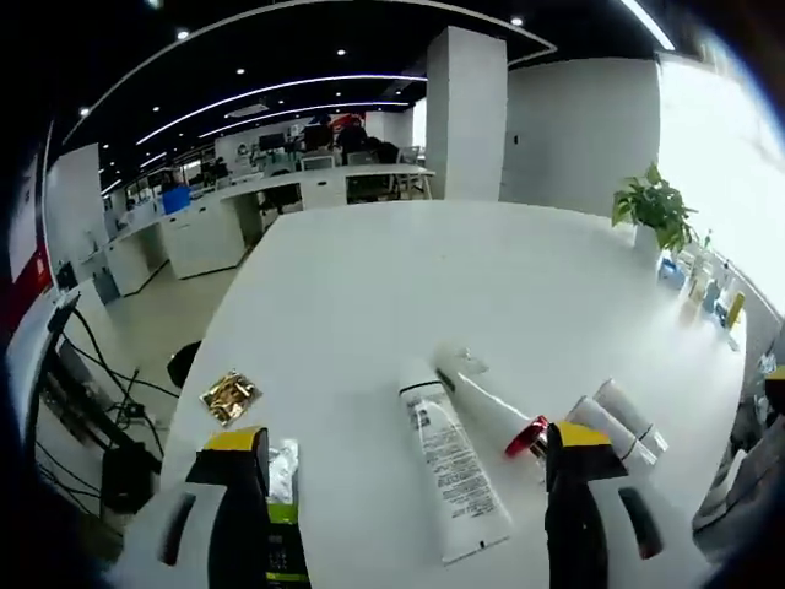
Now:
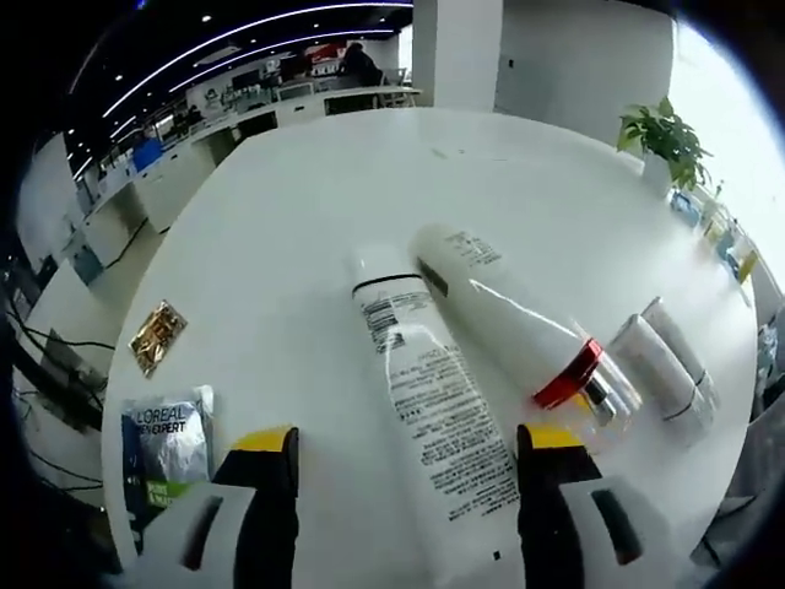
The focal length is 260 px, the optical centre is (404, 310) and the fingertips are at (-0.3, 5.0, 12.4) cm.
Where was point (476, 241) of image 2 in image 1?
[474, 358]
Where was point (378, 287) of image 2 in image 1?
[414, 391]
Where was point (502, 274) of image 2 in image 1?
[488, 380]
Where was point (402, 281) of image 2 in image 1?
[429, 386]
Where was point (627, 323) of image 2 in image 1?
[578, 401]
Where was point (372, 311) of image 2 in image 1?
[411, 405]
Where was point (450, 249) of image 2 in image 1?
[458, 363]
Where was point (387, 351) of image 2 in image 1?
[420, 428]
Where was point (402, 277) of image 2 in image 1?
[429, 384]
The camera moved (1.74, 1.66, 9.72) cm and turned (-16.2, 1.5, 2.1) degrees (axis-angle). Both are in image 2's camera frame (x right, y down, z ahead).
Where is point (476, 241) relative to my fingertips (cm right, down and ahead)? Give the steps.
Match in image 1: (474, 358)
Lens distortion: too large to triangulate
Depth ≈ 14.7 cm
Right of the camera ≈ 4.3 cm
Down from the camera ≈ -4.2 cm
From the fingertips = (right, down, depth) − fingertips = (4.3, -4.2, 14.7) − (-0.3, 5.0, 12.4) = (4.6, -9.2, 2.3) cm
Would closing now pinch that exact spot? no
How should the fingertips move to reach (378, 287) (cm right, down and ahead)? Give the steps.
Match in image 1: (414, 391)
Lens distortion: small
Without the rotation = (414, 391) rotated by (16.2, -1.5, -2.1) degrees = (408, 315)
Shift in x = 408 − 378 = 30 px
Pixels from centre = 408 − 404 = 4 px
Depth = (focal length × move right − pixels from centre × move ahead) ÷ shift = (260 × 1.74 − 4 × 9.72) ÷ 30 = (452.4 − 38.88) ÷ 30 = 413.52 ÷ 30 = 13.8 cm
Right of the camera = (x − centre x) × depth ÷ focal length = (378 − 404) × 13.8 ÷ 260 = -1.4 cm
Down from the camera = (y − centre y) × depth ÷ focal length = (287 − 310) × 13.8 ÷ 260 = -1.2 cm
From the fingertips = (right, down, depth) − fingertips = (-1.4, -1.2, 13.8) − (-0.3, 5.0, 12.4) = (-1.1, -6.2, 1.4) cm
Would closing now pinch that exact spot? no
